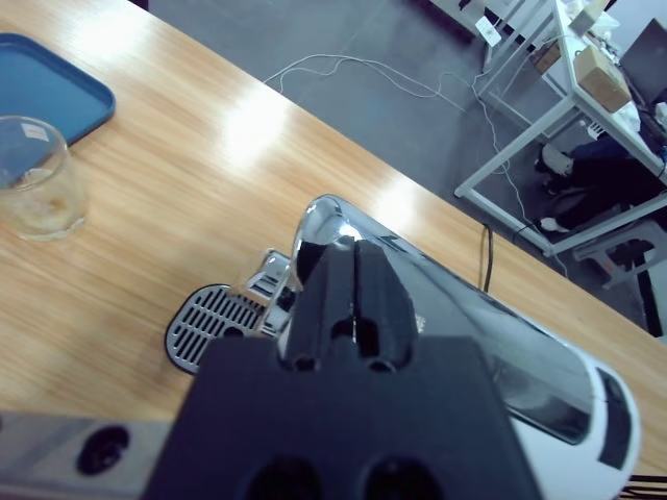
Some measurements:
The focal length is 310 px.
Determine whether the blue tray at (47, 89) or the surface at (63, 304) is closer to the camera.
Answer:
surface at (63, 304)
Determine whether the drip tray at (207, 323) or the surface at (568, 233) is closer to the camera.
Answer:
drip tray at (207, 323)
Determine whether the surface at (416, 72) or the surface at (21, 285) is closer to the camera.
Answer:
surface at (21, 285)
